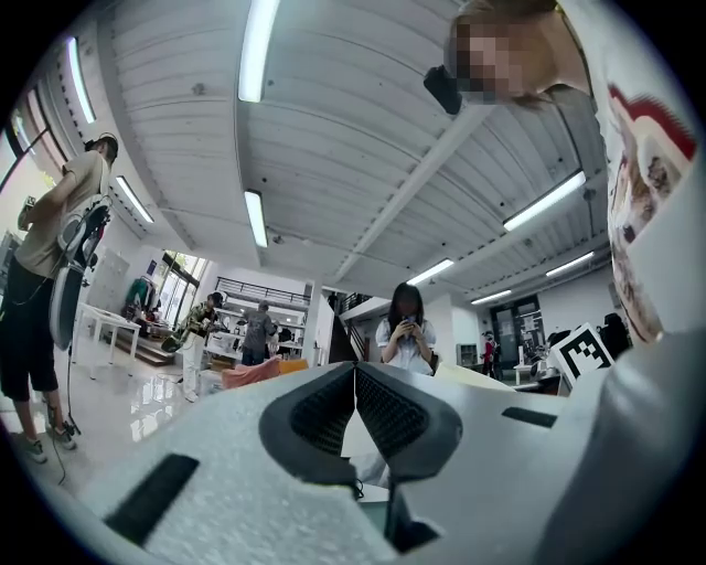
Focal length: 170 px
1. Point (457, 274) vs point (388, 140), which is nearer the lens? Answer in JSON.
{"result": "point (388, 140)"}
2. Point (244, 248) vs point (423, 339), which is nearer the lens? Answer in JSON.
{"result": "point (423, 339)"}
3. Point (345, 141) vs point (307, 306), which is nearer the lens? Answer in JSON.
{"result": "point (345, 141)"}
4. Is point (365, 304) at less than 30 ft from the camera? Answer in JSON.
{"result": true}
